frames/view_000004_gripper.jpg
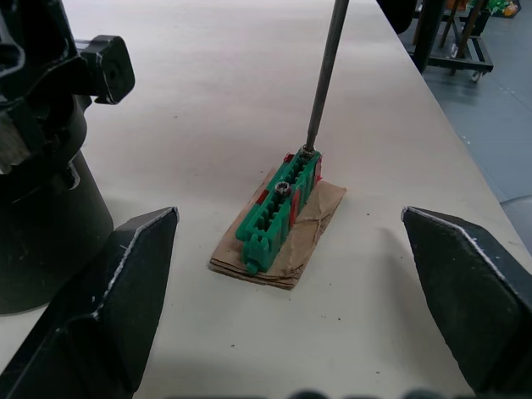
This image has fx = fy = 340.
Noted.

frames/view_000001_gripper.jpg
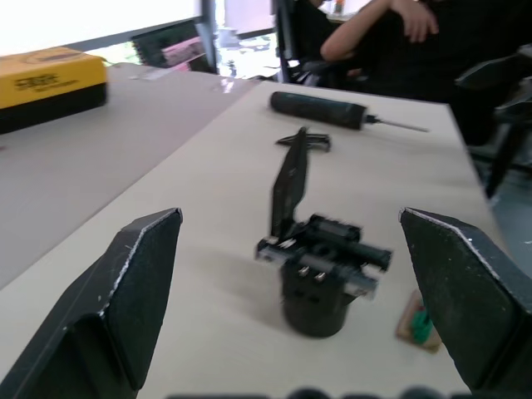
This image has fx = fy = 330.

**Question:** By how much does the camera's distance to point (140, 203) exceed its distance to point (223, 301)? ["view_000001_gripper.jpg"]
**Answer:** 10.0 centimeters

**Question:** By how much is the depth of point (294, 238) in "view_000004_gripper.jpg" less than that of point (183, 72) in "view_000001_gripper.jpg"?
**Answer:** 68.4 centimeters

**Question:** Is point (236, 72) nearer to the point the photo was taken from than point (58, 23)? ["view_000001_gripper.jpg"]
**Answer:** No

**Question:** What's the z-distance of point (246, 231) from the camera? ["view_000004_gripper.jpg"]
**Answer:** 9.4 centimeters

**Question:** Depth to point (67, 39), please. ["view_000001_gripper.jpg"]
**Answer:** 88.2 centimeters

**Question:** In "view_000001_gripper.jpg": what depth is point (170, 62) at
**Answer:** 98.3 centimeters

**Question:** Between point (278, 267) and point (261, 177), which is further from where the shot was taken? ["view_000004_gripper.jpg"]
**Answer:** Point (261, 177)

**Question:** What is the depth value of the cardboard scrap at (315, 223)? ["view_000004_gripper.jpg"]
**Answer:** 11.1 centimeters

